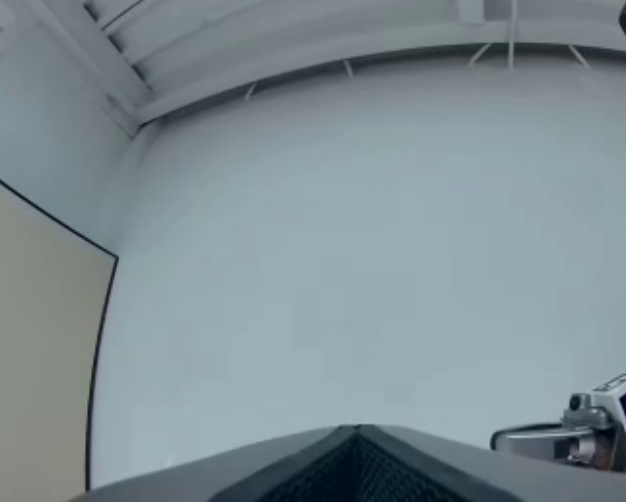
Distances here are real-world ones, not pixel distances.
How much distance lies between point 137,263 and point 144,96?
127.5cm

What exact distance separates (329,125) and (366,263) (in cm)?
69.9

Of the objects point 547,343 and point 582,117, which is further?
point 582,117

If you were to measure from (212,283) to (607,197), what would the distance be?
1324 mm

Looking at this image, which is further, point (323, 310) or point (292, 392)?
point (323, 310)

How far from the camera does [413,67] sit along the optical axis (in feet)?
4.150

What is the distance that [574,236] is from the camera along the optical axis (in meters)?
0.629

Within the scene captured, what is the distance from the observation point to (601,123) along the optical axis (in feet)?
2.502

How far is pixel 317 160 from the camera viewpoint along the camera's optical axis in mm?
1122

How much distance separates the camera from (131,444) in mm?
823

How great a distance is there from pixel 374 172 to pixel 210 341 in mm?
779

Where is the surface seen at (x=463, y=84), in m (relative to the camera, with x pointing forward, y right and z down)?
(1.090, 0.622, -0.737)

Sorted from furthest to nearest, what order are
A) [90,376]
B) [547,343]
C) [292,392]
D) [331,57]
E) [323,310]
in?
[331,57]
[90,376]
[323,310]
[292,392]
[547,343]

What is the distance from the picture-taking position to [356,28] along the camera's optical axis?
4.165ft

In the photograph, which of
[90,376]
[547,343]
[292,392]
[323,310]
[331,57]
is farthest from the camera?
[331,57]

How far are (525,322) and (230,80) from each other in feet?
5.658

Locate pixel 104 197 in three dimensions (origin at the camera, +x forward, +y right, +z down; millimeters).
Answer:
(1602, -1245, -337)

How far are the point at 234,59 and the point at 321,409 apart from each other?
184.8 centimetres

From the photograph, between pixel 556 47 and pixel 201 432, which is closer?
pixel 201 432

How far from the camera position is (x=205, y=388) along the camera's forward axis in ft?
2.688

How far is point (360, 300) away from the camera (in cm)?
77.5

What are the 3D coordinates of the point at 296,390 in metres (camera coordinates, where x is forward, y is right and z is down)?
(0.716, -0.050, 0.361)

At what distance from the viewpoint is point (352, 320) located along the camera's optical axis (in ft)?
2.477
